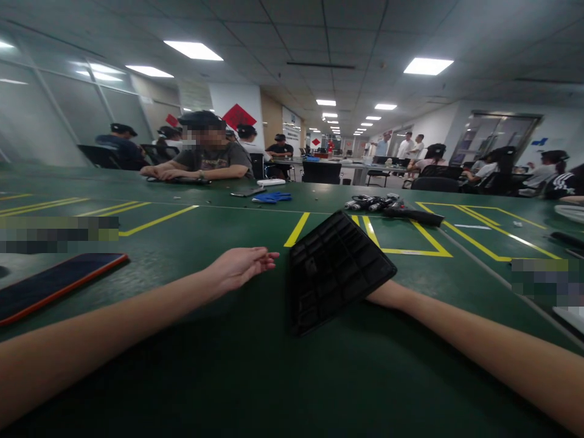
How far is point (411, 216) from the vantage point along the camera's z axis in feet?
1.95

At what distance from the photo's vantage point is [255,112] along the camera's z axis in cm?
540.1

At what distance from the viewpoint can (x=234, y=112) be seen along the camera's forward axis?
5600 millimetres

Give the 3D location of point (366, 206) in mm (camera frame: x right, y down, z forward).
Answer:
(291, -63, 694)

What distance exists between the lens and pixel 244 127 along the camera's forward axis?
2.48 metres

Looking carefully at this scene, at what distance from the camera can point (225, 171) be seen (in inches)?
49.60

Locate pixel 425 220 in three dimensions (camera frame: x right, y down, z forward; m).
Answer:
(0.455, 0.007, 0.567)

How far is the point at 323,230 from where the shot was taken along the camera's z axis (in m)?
0.37

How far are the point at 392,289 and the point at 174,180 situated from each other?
1.27 m

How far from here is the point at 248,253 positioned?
332 millimetres

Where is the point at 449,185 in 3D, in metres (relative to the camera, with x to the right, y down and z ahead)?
(1.355, -0.384, 1.387)

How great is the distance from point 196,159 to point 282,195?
37.37 inches

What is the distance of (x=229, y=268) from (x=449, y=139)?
818.1 cm

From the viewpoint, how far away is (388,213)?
2.033ft

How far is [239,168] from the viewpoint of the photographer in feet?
4.40
